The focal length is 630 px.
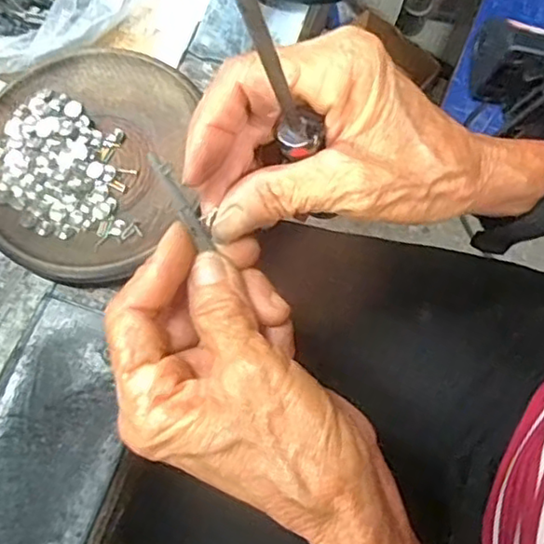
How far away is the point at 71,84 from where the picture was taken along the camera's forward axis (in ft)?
1.015

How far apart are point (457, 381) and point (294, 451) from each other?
208 millimetres

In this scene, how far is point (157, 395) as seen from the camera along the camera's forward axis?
20.7 centimetres

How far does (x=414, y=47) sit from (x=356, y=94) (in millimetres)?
896

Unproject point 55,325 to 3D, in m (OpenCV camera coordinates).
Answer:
(-0.092, 0.023, 0.270)

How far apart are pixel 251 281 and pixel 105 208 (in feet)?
0.306

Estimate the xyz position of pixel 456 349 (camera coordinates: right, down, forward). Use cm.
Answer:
(11.1, 4.7, 37.9)

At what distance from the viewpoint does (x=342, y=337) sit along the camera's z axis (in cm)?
38.8

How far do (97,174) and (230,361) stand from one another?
138 mm

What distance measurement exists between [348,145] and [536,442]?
20.2 cm

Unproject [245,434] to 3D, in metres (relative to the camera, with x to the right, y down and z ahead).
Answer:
(-0.008, 0.050, 0.196)

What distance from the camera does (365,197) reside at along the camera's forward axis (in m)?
0.218

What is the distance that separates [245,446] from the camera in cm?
19.6

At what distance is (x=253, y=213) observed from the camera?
9.08 inches

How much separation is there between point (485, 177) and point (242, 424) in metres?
0.128

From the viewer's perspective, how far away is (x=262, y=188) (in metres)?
0.226

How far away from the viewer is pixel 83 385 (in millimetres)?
264

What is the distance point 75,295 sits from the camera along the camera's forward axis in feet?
0.940
